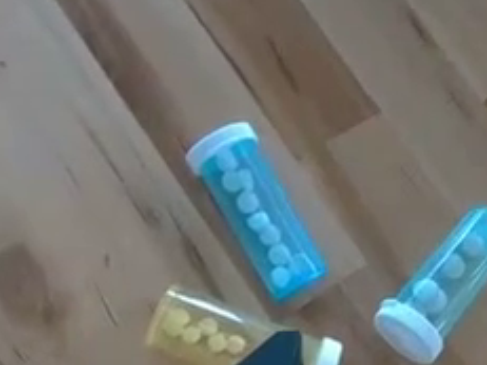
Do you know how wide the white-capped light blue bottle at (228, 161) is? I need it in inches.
~0.9in.
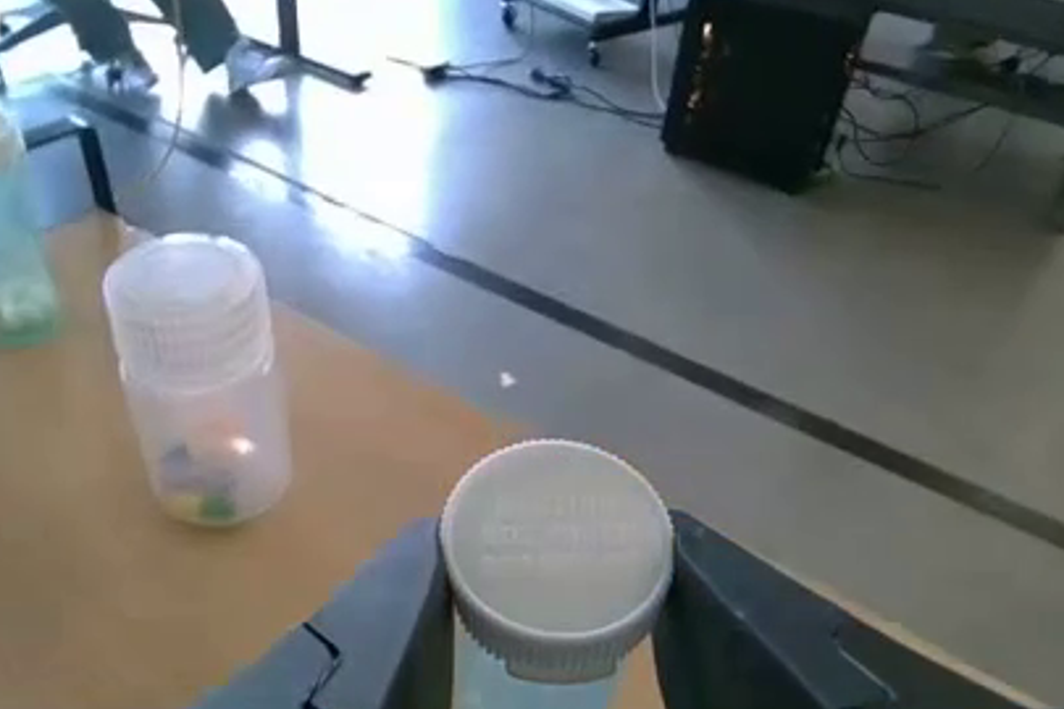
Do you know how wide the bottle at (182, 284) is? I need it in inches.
~1.2in.
